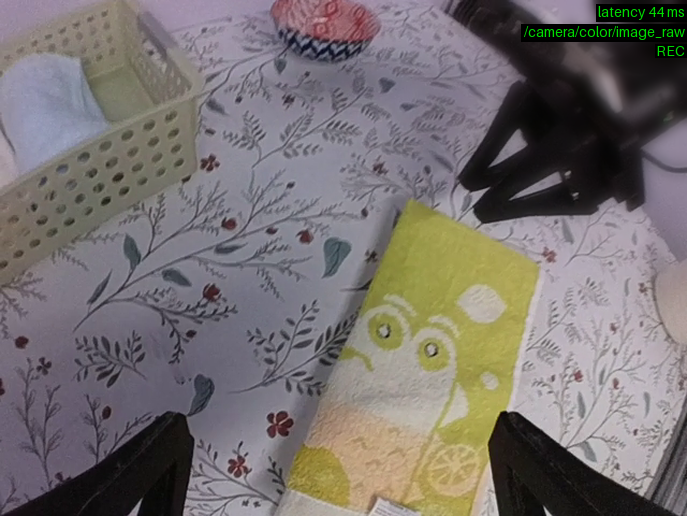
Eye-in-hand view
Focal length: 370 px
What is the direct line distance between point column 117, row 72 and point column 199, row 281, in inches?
10.1 inches
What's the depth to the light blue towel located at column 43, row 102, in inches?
7.6 inches
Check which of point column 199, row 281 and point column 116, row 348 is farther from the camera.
point column 199, row 281
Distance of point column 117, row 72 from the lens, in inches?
11.8 inches
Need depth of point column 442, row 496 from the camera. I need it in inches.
7.2 inches
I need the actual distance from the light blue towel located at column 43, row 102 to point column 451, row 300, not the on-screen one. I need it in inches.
13.2 inches
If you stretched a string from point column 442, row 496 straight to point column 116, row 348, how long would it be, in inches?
8.7 inches
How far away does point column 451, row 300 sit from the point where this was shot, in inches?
9.8 inches
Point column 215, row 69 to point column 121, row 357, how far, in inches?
11.4 inches
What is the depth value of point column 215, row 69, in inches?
13.1 inches
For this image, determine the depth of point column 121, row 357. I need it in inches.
7.6 inches
